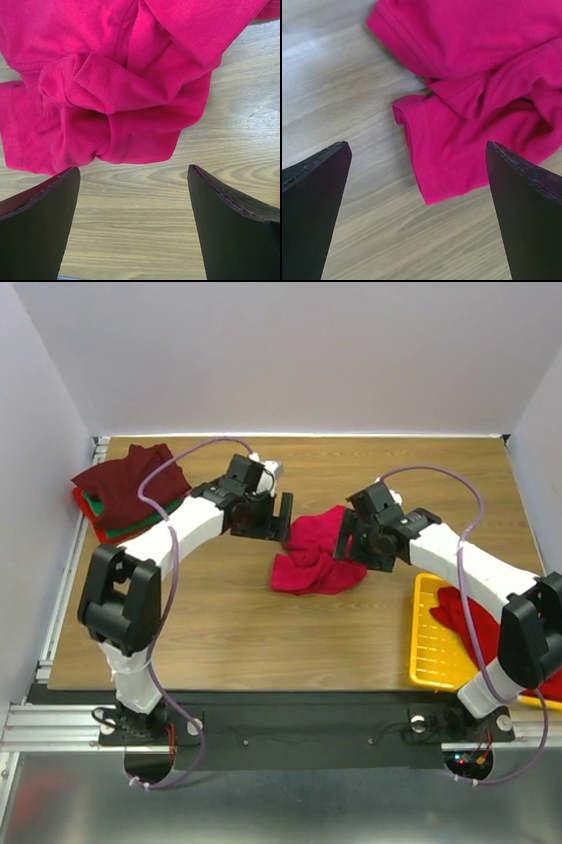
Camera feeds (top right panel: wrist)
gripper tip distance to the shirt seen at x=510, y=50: 0.112 m.
